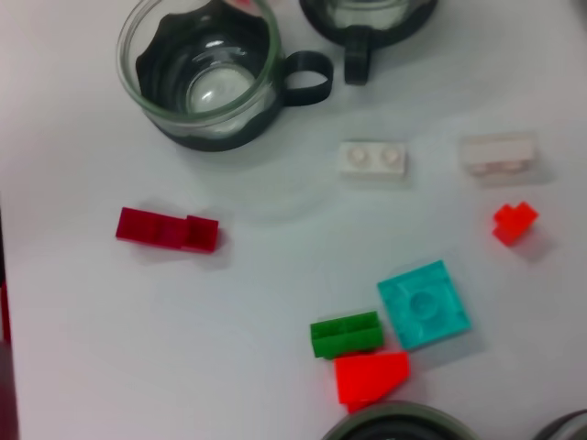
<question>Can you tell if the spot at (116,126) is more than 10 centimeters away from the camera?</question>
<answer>yes</answer>
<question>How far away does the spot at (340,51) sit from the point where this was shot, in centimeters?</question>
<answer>30.7 centimeters</answer>
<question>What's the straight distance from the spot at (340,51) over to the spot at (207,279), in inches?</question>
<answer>5.6 inches</answer>
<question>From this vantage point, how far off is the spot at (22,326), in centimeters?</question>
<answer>28.7 centimeters</answer>
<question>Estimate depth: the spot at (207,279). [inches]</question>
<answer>11.1 inches</answer>
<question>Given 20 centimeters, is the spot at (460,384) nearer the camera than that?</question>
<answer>no</answer>
